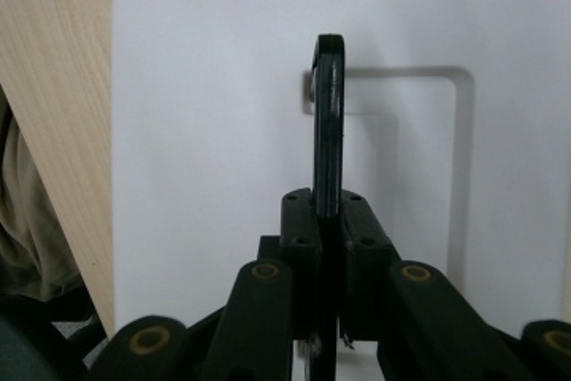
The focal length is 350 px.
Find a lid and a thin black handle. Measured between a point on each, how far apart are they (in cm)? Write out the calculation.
Lid: pixel (206, 159), depth ~ 18.3 cm
Thin black handle: pixel (329, 119), depth ~ 8.7 cm
Offset across the image ~ 5.3 cm
Depth offset = 18.3 - 8.7 = 9.6 cm
Straight-line distance = sqrt(offset across the image**2 + depth offset**2) = sqrt(5.3**2 + 9.6**2) = 11.0 cm
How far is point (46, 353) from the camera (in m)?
0.18
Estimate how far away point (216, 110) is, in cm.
18.1
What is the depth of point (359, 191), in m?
0.17
